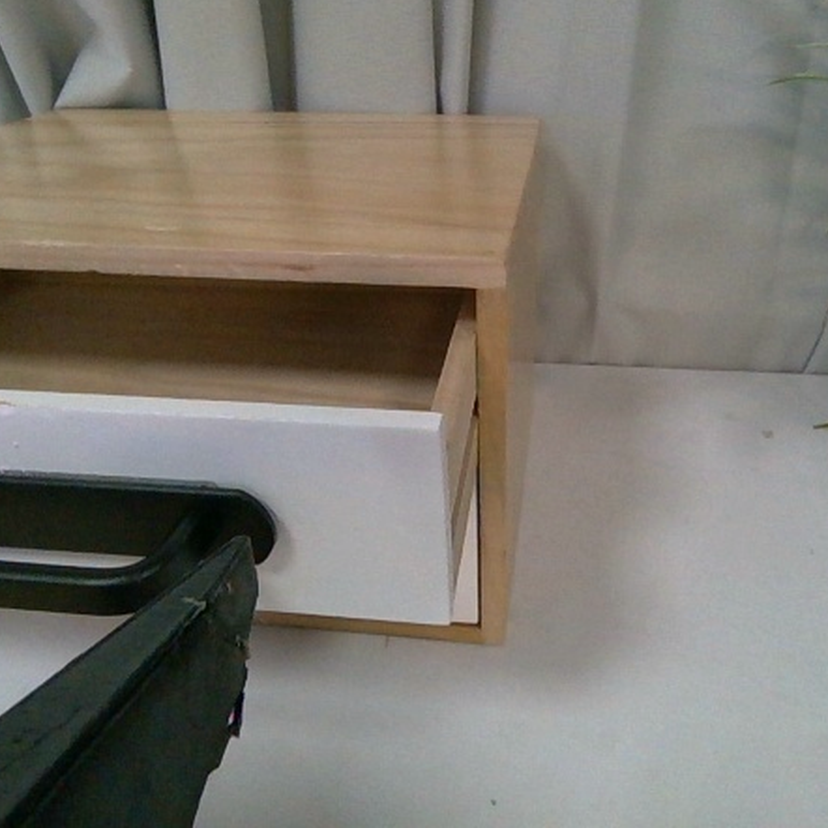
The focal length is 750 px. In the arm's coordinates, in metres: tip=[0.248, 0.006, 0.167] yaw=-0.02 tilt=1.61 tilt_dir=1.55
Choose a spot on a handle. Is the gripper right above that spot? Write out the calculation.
Handle: pixel (55, 540)
Going straight down, the gripper lands: below the image
Gap right in the image ≈ -0.143 m
Gap up in the image ≈ 0.103 m
Image right, in the arm's axes = (cos(yaw), sin(yaw)) = (cos(-0.02), sin(-0.02)) = (1.000, -0.020)
Image up, in the arm's axes = (-sin(yaw), cos(yaw)) = (0.020, 1.000)
Move = gap right × image right + gap up × image up = -0.143 × (1.000, -0.020) + 0.103 × (0.020, 1.000) = (-0.141, 0.106) m
Goal = tip + move = (0.248, 0.006) + (-0.141, 0.106) = (0.107, 0.112) m
Length of the move = √((-0.141)² + 0.106²) = 0.176 m
Lined up (within 0.02 m)? 0.176 ≥ 0.02, so no
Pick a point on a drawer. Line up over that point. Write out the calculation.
Drawer: pixel (261, 474)
Going straight down, the gripper lands: below the image
Gap right in the image ≈ -0.074 m
Gap up in the image ≈ 0.101 m
Image right, in the arm's axes = (cos(yaw), sin(yaw)) = (cos(-0.02), sin(-0.02)) = (1.000, -0.020)
Image up, in the arm's axes = (-sin(yaw), cos(yaw)) = (0.020, 1.000)
Move = gap right × image right + gap up × image up = -0.074 × (1.000, -0.020) + 0.101 × (0.020, 1.000) = (-0.072, 0.102) m
Goal = tip + move = (0.248, 0.006) + (-0.072, 0.102) = (0.176, 0.108) m
Length of the move = √((-0.072)² + 0.102²) = 0.125 m
Lined up already (within 0.02 m)? 0.125 ≥ 0.02, so no
